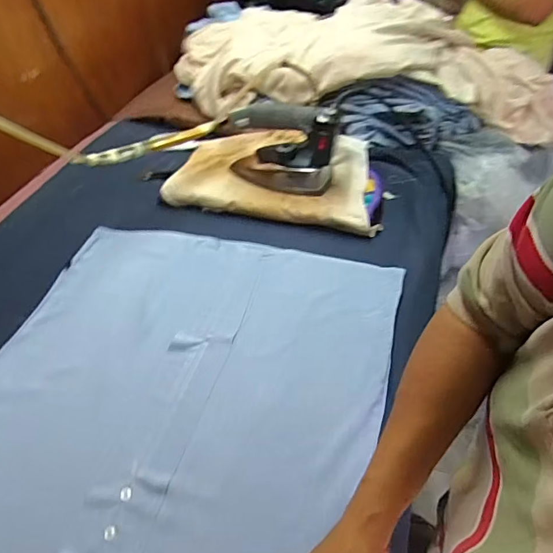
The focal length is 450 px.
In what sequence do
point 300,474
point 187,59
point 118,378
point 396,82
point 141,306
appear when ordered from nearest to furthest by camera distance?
point 300,474 < point 118,378 < point 141,306 < point 396,82 < point 187,59

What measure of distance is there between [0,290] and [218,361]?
445 mm

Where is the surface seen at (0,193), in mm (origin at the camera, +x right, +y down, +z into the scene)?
(-557, -168, 919)

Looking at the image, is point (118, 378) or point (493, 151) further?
point (493, 151)

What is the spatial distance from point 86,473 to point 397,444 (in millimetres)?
340

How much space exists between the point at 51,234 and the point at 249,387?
19.82 inches

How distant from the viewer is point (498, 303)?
0.334 metres

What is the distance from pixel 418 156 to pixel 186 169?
45.2 centimetres

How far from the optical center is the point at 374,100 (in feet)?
2.958

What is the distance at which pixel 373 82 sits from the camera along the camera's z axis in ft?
2.897

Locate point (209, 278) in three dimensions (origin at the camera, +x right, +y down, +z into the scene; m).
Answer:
(-0.104, 0.004, 0.705)

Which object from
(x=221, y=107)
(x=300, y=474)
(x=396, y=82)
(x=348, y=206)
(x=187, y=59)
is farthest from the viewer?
(x=187, y=59)

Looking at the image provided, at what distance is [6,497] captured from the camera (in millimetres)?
469

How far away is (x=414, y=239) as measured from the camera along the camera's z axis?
0.728 metres

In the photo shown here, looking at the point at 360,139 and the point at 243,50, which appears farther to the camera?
the point at 243,50

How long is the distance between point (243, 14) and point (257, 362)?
0.961 meters

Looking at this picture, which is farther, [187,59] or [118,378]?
[187,59]

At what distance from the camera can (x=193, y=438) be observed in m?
0.509

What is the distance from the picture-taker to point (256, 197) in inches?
31.59

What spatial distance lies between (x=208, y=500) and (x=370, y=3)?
1.004 meters

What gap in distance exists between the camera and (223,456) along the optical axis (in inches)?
19.41

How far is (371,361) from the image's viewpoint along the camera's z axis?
0.565 metres

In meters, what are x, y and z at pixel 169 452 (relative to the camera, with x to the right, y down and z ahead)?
(-0.119, 0.197, 0.497)
